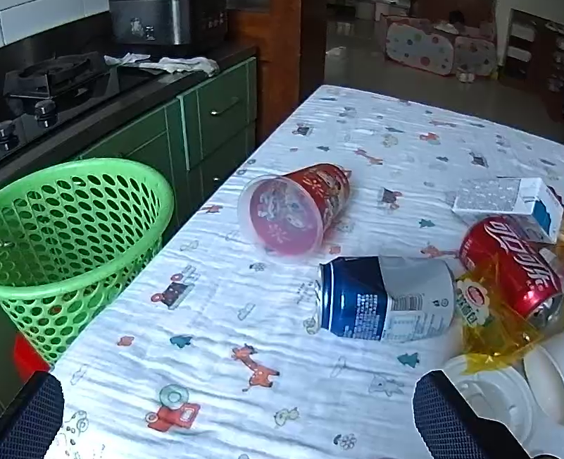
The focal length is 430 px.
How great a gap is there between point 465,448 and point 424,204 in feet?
1.53

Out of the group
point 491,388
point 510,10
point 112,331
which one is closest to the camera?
point 491,388

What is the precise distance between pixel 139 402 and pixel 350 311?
0.17 metres

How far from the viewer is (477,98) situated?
3.34m

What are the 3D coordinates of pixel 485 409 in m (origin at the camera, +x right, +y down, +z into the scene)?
(0.163, 0.137, 0.293)

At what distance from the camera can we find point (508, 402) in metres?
0.30

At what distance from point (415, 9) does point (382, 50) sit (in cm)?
89.3

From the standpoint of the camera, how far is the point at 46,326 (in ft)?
1.36

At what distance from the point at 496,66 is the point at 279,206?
14.044 ft

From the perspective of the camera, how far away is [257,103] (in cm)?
138.9

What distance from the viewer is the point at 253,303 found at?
385 millimetres

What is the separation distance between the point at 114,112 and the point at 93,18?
702mm

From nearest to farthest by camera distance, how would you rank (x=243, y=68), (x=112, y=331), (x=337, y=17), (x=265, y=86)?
1. (x=112, y=331)
2. (x=243, y=68)
3. (x=265, y=86)
4. (x=337, y=17)

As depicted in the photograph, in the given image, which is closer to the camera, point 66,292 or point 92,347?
point 92,347

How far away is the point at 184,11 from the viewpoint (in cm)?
99.2

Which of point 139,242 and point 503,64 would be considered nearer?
point 139,242

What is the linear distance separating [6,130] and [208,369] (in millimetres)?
659

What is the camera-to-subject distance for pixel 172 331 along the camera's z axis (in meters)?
0.35

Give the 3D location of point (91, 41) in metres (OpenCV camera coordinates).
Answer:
(-0.616, -0.636, 1.248)

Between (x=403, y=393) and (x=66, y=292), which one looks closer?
(x=403, y=393)

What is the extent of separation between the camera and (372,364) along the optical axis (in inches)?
13.13

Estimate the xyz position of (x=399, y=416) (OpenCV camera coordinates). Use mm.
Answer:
(91, 137, 296)

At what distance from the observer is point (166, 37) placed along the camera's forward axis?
1033mm
